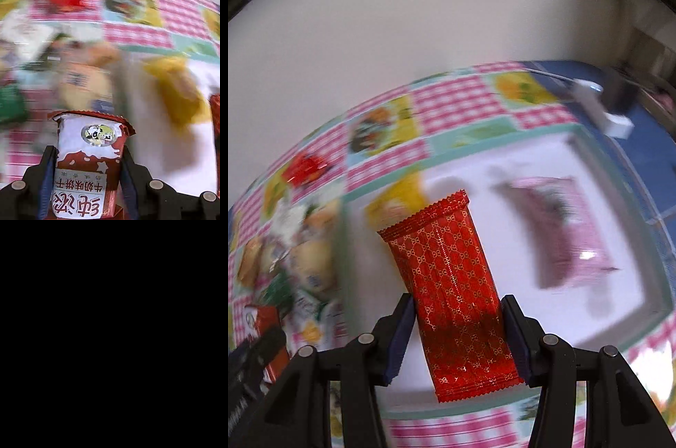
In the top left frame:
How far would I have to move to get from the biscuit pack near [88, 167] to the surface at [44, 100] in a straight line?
Close to 13.8 cm.
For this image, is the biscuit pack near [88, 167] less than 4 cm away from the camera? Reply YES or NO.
NO
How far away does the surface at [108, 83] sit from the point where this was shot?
Depth: 19.6 cm.
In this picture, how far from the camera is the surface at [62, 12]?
26.7 cm.
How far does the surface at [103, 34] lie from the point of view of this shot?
26.9 cm from the camera.
